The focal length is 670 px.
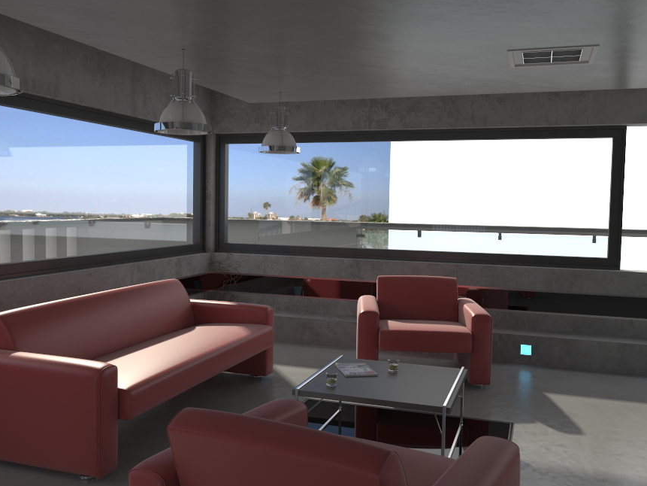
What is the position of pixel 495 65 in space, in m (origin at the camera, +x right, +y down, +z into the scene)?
(1.27, -1.31, 4.96)

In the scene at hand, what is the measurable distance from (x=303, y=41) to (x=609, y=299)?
452 centimetres

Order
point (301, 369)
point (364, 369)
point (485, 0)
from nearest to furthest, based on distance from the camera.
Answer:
point (485, 0), point (364, 369), point (301, 369)

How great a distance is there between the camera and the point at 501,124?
7215 millimetres

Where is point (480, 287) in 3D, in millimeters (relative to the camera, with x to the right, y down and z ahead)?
(1721, 482, 7368)

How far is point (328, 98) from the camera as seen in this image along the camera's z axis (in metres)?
6.61

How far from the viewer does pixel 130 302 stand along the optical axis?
532 cm

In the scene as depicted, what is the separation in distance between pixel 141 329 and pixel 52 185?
157 cm

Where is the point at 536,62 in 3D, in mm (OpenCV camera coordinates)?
(1532, -1304, 4862)

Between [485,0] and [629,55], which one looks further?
[629,55]

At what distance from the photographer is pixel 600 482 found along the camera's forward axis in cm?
396

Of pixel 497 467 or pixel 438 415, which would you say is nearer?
pixel 497 467

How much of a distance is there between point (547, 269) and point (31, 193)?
5143mm

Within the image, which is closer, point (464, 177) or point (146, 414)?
point (146, 414)

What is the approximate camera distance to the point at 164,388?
419cm

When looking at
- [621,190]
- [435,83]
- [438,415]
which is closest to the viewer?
[438,415]

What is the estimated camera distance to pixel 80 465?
373 centimetres

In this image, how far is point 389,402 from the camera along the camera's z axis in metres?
4.05

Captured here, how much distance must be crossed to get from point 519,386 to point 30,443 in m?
4.11

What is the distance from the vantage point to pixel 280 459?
2058mm

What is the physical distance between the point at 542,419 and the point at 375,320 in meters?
1.58

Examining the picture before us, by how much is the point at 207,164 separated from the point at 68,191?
8.33 ft

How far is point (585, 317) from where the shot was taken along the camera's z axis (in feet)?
23.2
